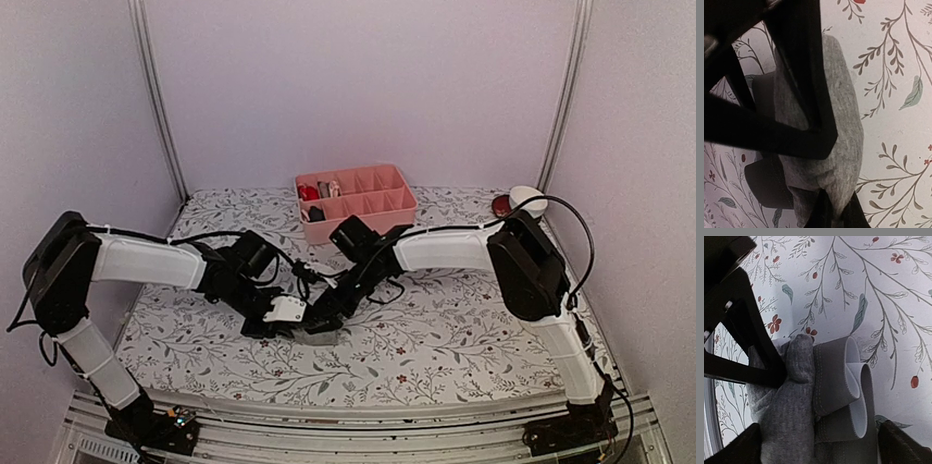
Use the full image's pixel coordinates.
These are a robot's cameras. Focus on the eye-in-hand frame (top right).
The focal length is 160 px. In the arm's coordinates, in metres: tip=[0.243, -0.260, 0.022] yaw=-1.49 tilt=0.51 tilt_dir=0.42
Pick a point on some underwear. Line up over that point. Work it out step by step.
Underwear: at (841, 114)
Where the gripper would land: (837, 193)
Gap right in the image ≈ 0.004 m
Gap up in the image ≈ 0.050 m
Image right, in the arm's axes = (cos(yaw), sin(yaw)) = (cos(-1.49), sin(-1.49)) = (0.081, -0.997)
Image up, in the arm's axes = (-sin(yaw), cos(yaw)) = (0.997, 0.081)
Move = gap right × image right + gap up × image up = 0.004 × (0.081, -0.997) + 0.050 × (0.997, 0.081) = (0.050, 0.000) m
New position = tip + move = (0.243, -0.260) + (0.050, 0.000) = (0.293, -0.260) m
Distance to move = √(0.050² + 0.000²) = 0.050 m
Lined up before moving (within 0.02 m)? 0.050 ≥ 0.02, so no
